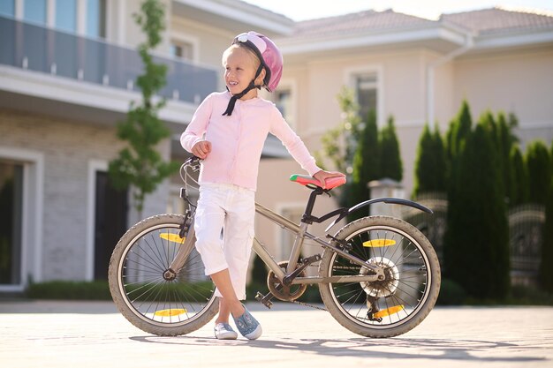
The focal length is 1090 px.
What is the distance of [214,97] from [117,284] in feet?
4.28

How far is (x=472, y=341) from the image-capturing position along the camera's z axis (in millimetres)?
6465

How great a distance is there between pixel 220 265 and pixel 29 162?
1483 centimetres

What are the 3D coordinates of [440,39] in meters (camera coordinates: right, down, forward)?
(4.29, -3.79, 28.50)

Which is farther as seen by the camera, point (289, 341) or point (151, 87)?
point (151, 87)

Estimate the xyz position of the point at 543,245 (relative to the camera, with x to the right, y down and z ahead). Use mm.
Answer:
(5198, 1203, 21172)

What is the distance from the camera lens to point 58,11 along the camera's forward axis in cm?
2053

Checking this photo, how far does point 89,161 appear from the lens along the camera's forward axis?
21.5m

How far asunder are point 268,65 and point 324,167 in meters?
21.0

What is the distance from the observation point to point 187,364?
462cm

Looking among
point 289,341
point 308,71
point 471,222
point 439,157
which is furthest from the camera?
point 308,71

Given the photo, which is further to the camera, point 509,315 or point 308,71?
point 308,71

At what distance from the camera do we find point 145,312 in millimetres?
6734

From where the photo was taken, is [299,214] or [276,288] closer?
[276,288]

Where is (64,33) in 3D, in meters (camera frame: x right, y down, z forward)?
(-3.75, -2.65, 19.19)

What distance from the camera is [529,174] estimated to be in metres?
24.3

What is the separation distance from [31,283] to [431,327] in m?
11.9

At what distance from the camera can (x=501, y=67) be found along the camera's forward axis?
3042 cm

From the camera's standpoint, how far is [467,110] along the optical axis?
74.0 ft

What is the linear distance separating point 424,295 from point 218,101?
172 centimetres

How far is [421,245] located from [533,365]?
2021 millimetres

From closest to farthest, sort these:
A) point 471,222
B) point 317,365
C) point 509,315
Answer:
point 317,365
point 509,315
point 471,222

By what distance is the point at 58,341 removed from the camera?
6109 mm
